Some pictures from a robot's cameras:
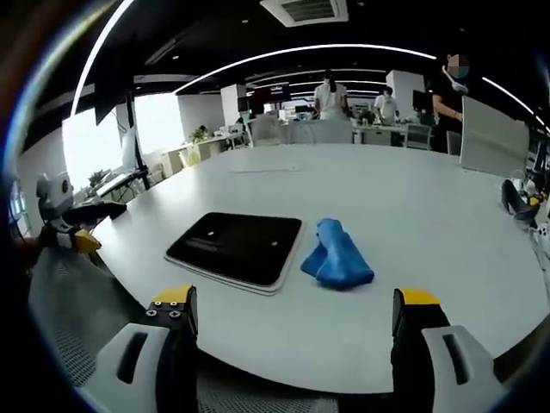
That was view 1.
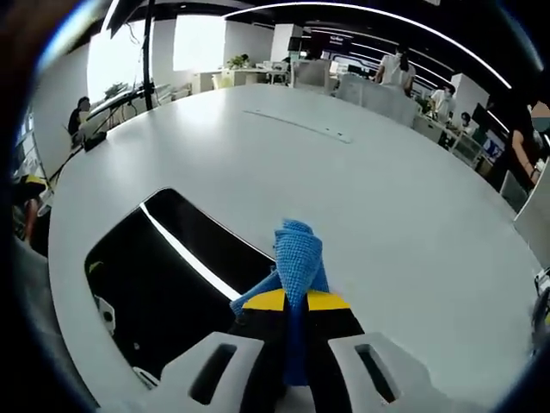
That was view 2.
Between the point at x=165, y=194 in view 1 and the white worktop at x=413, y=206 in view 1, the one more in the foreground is the white worktop at x=413, y=206 in view 1.
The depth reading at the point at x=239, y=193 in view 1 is 505 mm.
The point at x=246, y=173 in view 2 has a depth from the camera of 236 mm.
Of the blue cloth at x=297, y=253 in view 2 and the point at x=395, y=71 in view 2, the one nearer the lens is the blue cloth at x=297, y=253 in view 2.
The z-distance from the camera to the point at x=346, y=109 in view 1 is 2037 mm.
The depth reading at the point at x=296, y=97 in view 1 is 5523 mm.
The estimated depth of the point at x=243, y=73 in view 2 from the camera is 2949 mm.
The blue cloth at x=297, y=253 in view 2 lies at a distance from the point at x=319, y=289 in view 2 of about 29 mm.
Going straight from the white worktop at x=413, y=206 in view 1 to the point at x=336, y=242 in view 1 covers 249 mm.
